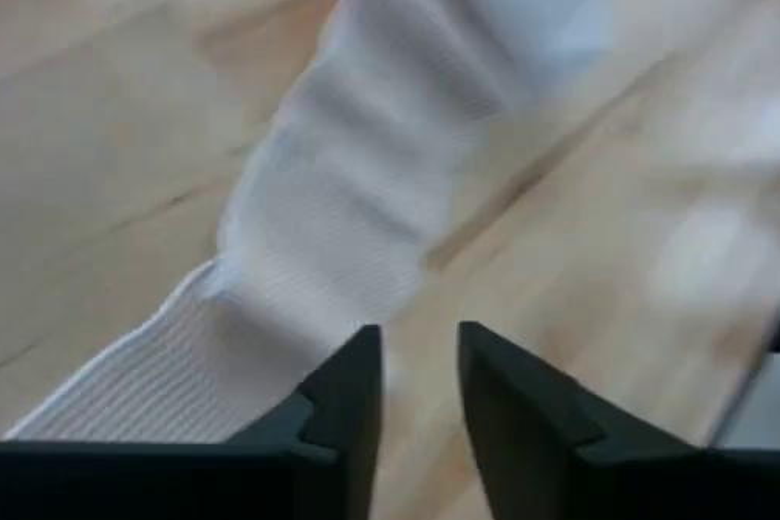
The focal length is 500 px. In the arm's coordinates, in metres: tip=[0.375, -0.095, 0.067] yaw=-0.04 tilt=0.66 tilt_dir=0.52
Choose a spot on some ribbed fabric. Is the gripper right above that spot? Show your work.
Ribbed fabric: pixel (443, 53)
Going straight down, the gripper lands at: (282, 309)
Gap right in the picture: about 0.067 m
Gap up in the picture: about 0.099 m
Picture right, in the arm's axes = (cos(yaw), sin(yaw)) = (cos(-0.04), sin(-0.04)) = (0.999, -0.040)
Picture up, in the arm's axes = (-sin(yaw), cos(yaw)) = (0.040, 0.999)
Move = gap right * picture right + gap up * picture up = 0.067 * (0.999, -0.040) + 0.099 * (0.040, 0.999) = (0.071, 0.096) m
Target = tip + move = (0.375, -0.095) + (0.071, 0.096) = (0.446, 0.001) m
Length of the move = sqrt(0.071^2 + 0.096^2) = 0.119 m
Lined up (within 0.02 m)? 0.119 >= 0.02, so no
